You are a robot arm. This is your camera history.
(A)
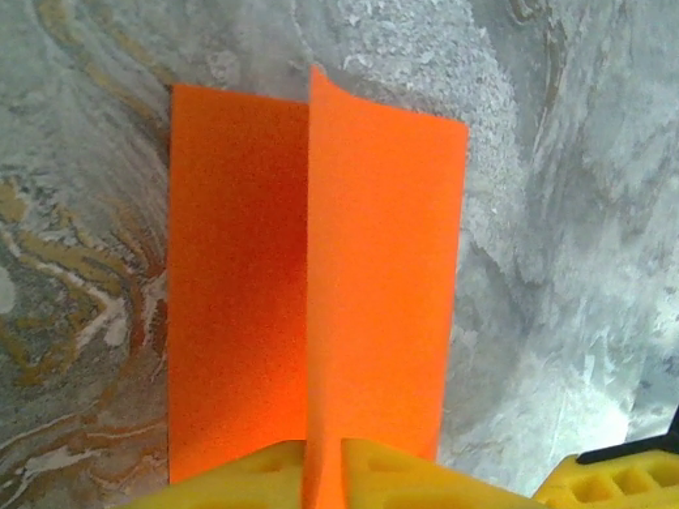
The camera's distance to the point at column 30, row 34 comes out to 6.4 cm.
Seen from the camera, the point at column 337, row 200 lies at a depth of 11.2 cm.
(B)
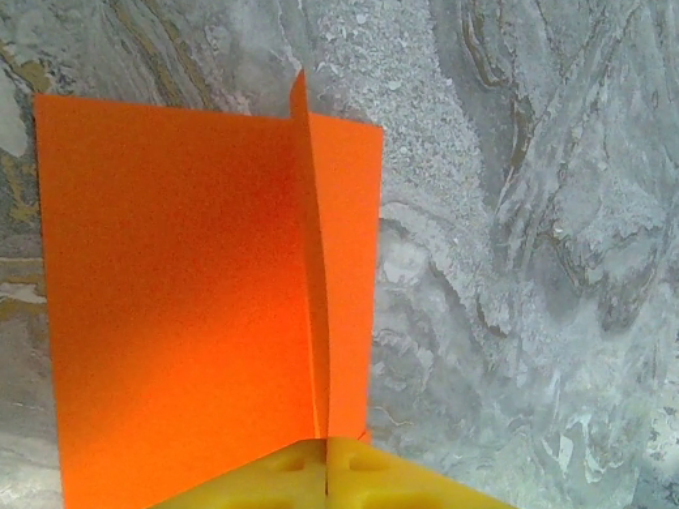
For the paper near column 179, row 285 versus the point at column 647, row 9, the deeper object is the point at column 647, row 9.
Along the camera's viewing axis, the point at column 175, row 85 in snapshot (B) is 11.2 cm out.
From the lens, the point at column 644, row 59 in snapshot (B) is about 31.3 cm away.
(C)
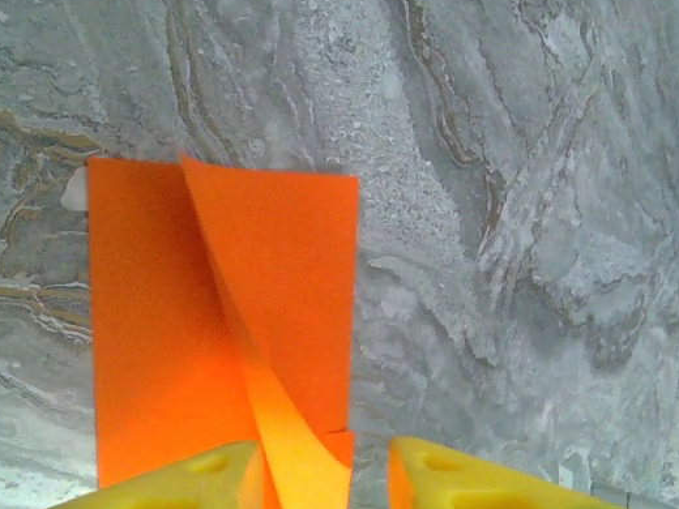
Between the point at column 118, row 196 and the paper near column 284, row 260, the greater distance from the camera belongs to the paper near column 284, row 260.
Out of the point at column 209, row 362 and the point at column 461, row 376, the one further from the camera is the point at column 461, row 376.
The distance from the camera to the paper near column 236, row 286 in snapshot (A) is 9.6 cm.
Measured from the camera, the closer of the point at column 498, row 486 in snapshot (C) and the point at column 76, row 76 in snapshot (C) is the point at column 498, row 486 in snapshot (C).
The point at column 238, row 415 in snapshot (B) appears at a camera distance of 13.4 cm.
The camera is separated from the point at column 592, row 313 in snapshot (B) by 32.5 cm.
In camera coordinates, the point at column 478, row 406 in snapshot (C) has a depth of 28.0 cm.
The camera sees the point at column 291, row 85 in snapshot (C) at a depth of 18.3 cm.
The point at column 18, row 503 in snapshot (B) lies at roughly 10.0 cm from the camera.
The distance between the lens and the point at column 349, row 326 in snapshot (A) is 12.2 cm.
